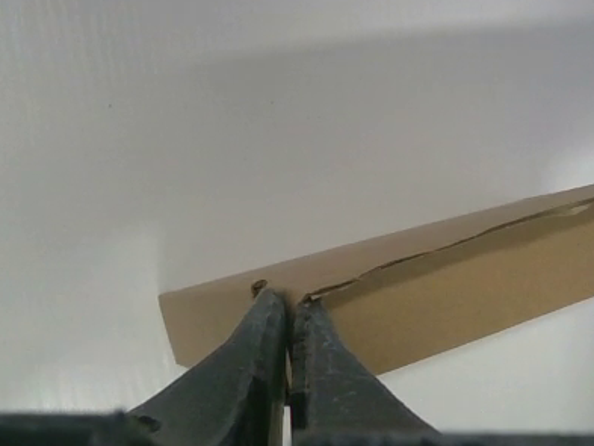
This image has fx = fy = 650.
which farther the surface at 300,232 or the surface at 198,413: The surface at 300,232.
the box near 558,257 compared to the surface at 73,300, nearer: The box near 558,257.
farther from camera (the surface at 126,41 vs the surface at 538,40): The surface at 538,40.
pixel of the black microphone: Not visible.
